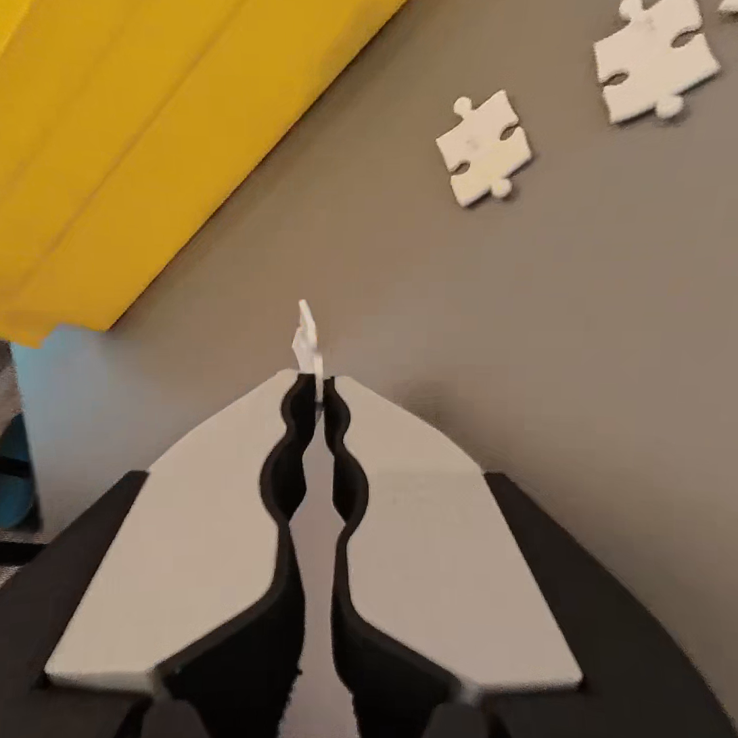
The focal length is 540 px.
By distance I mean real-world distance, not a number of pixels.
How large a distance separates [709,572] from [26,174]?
0.246 m

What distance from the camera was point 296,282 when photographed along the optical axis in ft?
0.706

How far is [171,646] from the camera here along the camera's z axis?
61mm

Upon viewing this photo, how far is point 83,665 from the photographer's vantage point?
0.189 feet

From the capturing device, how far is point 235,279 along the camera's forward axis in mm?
237

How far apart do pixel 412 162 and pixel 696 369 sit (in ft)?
0.383

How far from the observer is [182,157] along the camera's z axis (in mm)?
231

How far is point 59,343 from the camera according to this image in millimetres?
309

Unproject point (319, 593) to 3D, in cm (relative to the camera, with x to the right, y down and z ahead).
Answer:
(-1.6, 7.1, 16.4)

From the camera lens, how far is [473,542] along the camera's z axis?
0.081 meters

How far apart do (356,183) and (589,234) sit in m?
0.092

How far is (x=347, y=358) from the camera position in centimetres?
18.9

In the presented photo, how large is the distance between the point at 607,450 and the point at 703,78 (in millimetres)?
98

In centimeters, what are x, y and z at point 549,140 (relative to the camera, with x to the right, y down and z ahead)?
(5.2, -6.6, 17.6)

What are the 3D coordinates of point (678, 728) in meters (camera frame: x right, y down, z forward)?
(0.033, 0.039, 0.059)

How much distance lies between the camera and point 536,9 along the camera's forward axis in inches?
7.70
